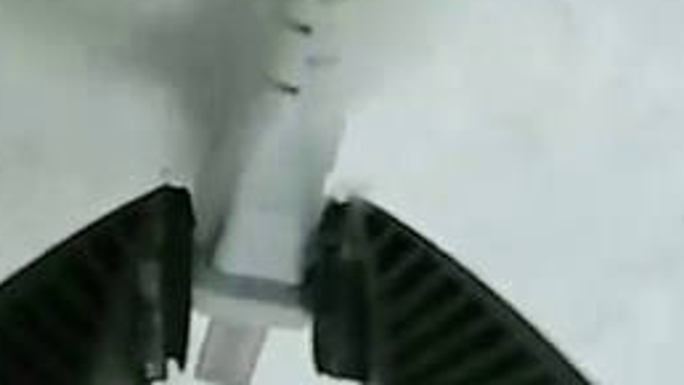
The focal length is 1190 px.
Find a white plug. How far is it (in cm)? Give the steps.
Location: (253, 245)
Opposite edges: (234, 154), (330, 172)
Size in pixels = √((330 − 234)² + (172 − 154)²) = 98 px
Physical size ≈ 1.1 cm
Distance = focal length × physical size ÷ size in pixels = 1190 × 1.1 ÷ 98 = 13.4 cm
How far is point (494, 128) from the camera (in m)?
0.129
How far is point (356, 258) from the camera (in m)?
0.121
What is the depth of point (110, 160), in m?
0.135
